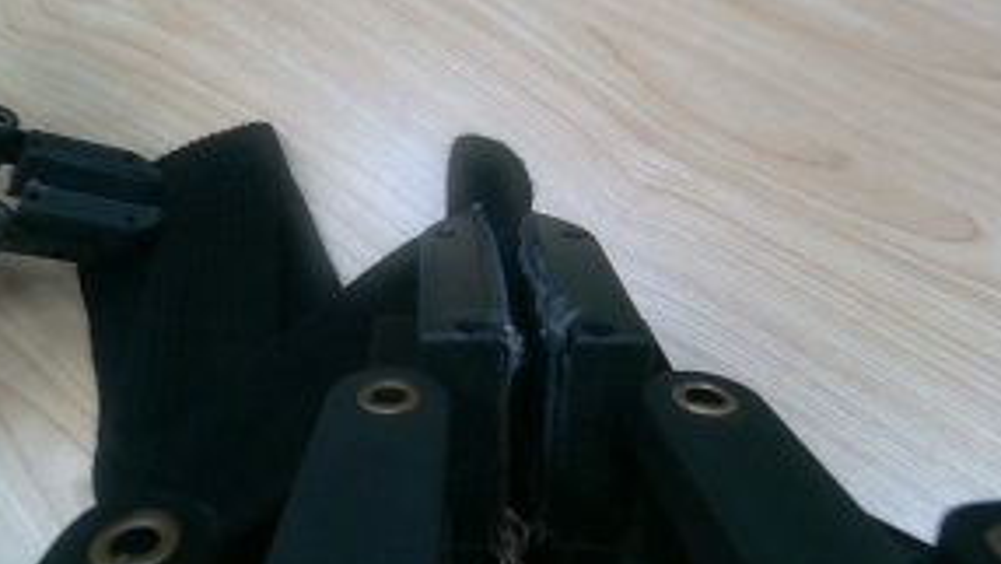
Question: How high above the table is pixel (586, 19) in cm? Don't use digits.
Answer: zero centimetres

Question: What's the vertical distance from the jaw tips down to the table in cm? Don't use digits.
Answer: eleven centimetres

